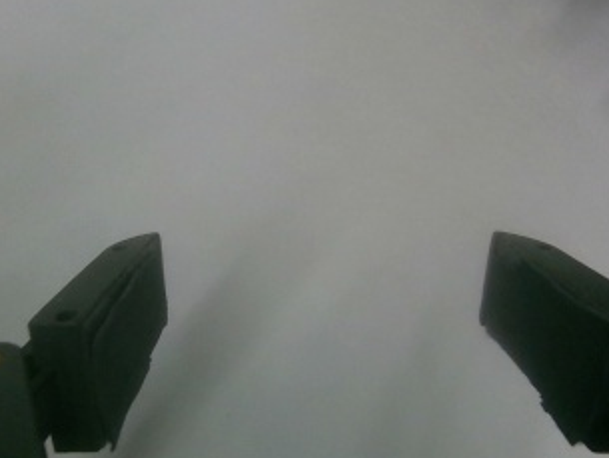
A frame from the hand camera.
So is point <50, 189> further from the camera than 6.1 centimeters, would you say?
Yes.

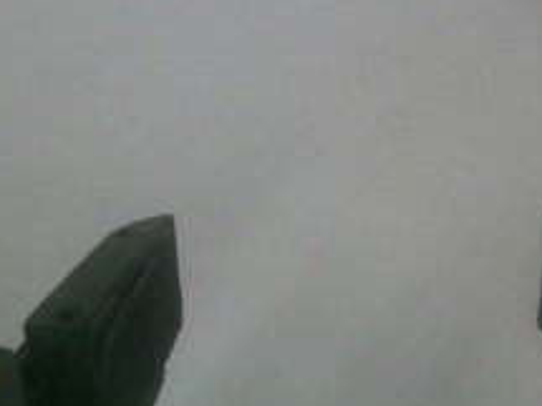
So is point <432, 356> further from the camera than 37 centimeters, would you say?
No.

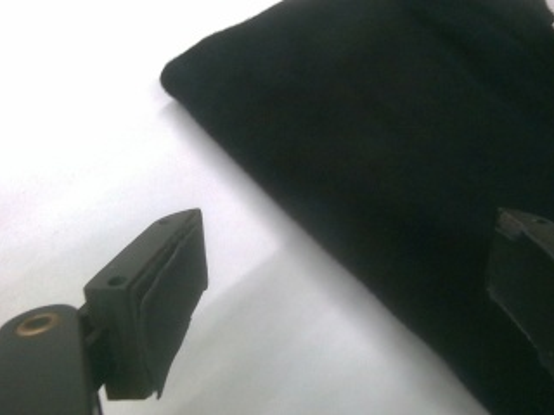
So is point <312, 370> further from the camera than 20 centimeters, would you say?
No.

